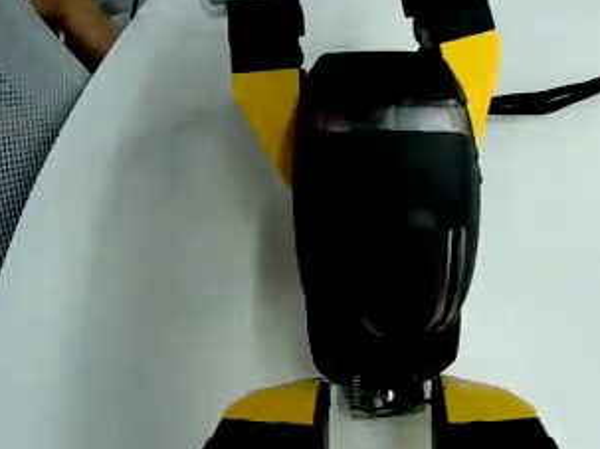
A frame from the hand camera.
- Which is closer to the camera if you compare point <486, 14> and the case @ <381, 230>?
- the case @ <381, 230>
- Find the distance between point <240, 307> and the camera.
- 16 centimetres
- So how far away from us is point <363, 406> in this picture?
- 12 centimetres
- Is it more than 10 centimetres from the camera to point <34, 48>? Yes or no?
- yes
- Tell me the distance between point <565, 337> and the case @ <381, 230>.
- 10 centimetres
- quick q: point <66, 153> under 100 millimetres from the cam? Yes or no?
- no
